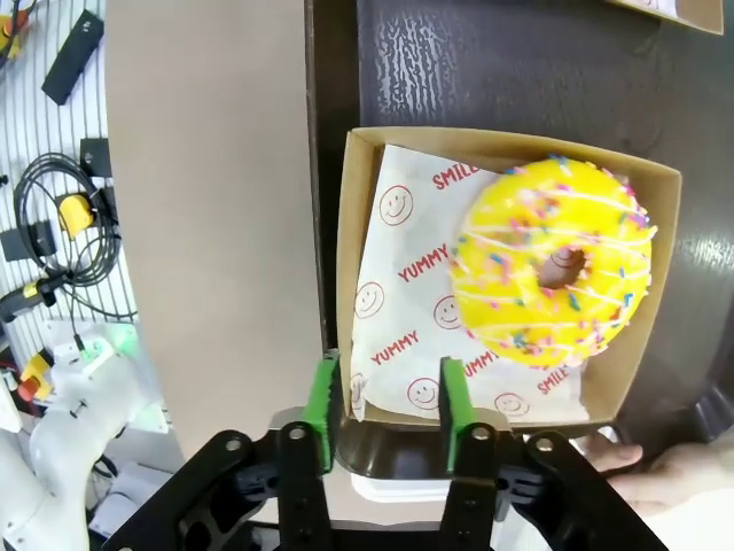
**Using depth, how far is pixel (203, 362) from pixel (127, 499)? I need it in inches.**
67in

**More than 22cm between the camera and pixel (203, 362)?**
Yes

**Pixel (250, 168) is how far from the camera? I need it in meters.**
0.39m

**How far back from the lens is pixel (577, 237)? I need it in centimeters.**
15cm

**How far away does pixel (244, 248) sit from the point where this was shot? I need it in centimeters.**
42cm

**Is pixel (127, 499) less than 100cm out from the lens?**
No

